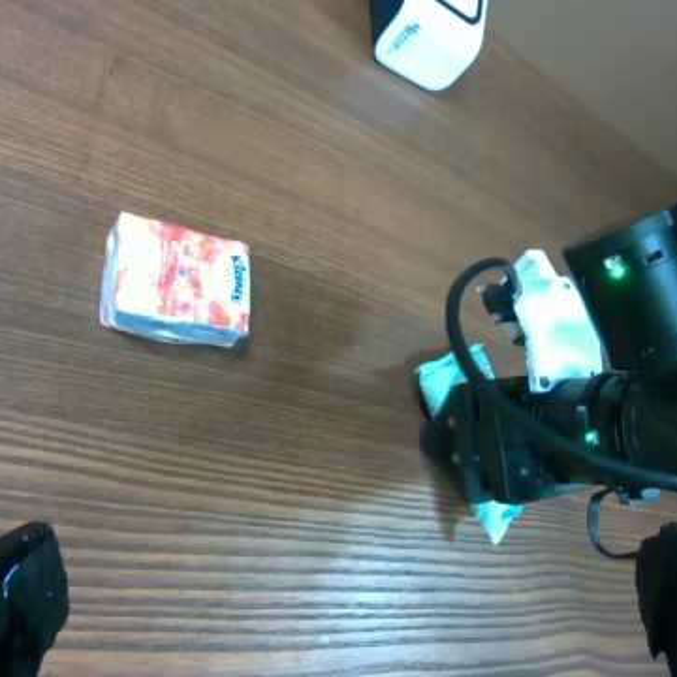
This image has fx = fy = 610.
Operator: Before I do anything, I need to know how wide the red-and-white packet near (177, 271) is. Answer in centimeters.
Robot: roughly 7.3 centimeters
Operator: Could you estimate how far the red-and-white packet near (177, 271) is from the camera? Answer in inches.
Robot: roughly 12.1 inches
